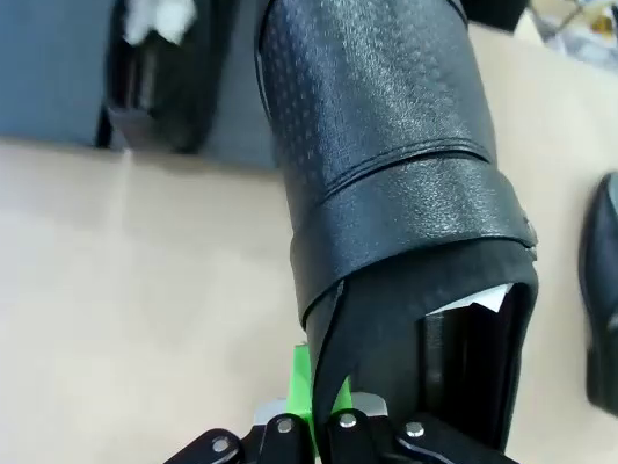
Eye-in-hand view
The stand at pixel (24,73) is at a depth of 315mm.
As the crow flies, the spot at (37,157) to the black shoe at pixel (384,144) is 418mm.
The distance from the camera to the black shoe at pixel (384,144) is 105mm.
